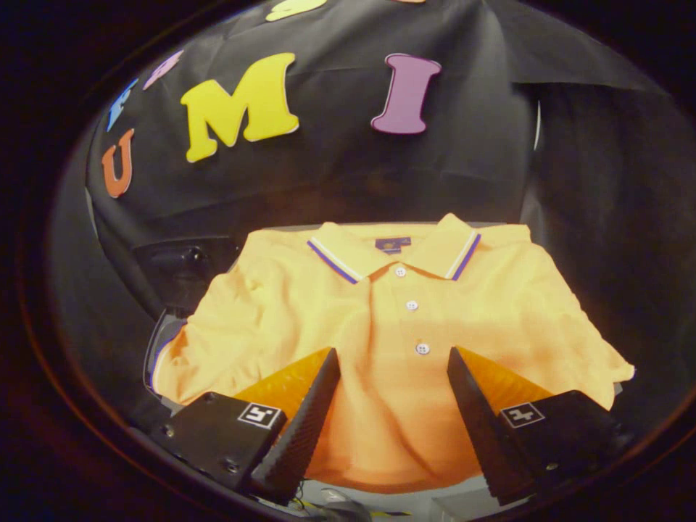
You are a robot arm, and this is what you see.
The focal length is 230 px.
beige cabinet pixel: beige cabinet not found
distance camera to the black cloth wall @ (x=333, y=174) (inches): 23
